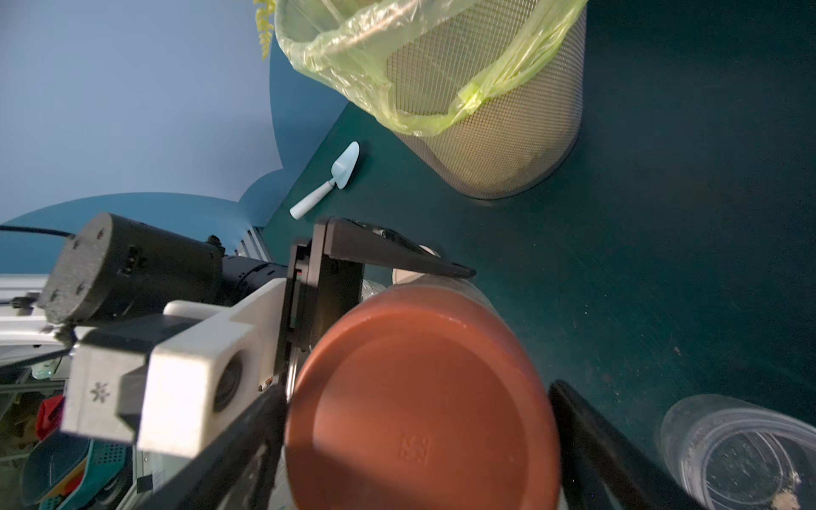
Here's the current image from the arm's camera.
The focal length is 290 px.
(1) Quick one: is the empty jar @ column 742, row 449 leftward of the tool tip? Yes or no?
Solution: no
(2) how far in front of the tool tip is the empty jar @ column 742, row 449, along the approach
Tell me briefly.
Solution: 73 mm more.
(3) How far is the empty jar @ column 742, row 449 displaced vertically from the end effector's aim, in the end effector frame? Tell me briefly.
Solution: 151 mm down.
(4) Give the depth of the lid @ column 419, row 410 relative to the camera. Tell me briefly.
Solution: About 79 mm.
